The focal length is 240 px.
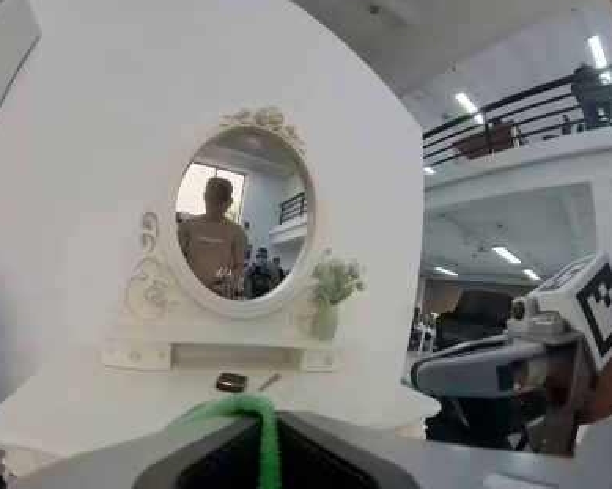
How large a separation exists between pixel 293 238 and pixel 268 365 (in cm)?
44.5

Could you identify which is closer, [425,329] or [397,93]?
[397,93]

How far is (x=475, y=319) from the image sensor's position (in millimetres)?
1182

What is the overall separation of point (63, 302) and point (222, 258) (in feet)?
1.65

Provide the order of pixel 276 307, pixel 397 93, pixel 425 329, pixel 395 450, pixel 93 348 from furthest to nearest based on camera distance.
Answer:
pixel 425 329 → pixel 397 93 → pixel 276 307 → pixel 93 348 → pixel 395 450

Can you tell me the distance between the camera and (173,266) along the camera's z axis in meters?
0.61

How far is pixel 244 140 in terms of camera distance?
2.600 feet

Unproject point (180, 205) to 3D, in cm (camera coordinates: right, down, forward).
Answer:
(-36.9, -13.0, 65.4)

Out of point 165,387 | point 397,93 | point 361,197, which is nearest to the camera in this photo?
point 165,387

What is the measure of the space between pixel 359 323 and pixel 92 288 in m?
0.95

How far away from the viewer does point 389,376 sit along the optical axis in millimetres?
1031

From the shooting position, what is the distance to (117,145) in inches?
22.64

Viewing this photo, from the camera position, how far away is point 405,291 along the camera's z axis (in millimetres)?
1123

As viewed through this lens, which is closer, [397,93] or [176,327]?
[176,327]

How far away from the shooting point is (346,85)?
1065 mm

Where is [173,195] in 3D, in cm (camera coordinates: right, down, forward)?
(-37.9, -15.6, 63.6)

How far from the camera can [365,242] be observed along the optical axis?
0.99 meters

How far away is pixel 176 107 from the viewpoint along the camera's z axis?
2.201 ft

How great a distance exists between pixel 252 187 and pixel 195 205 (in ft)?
0.66

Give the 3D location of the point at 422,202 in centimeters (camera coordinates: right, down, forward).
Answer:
(62.9, -24.3, 127.4)

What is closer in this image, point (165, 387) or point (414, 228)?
point (165, 387)

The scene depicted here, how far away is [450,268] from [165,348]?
21.534ft

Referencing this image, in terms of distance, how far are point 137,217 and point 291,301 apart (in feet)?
1.82
